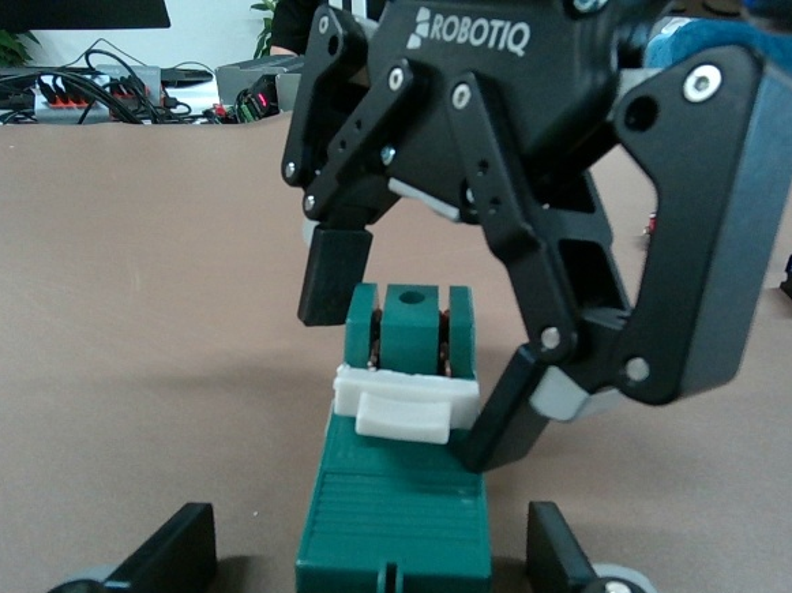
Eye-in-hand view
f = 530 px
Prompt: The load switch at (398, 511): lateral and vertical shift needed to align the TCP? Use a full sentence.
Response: Lining the jaws up with the load switch at (398, 511) requires a translation of 9 millimetres to the right and 23 millimetres up.

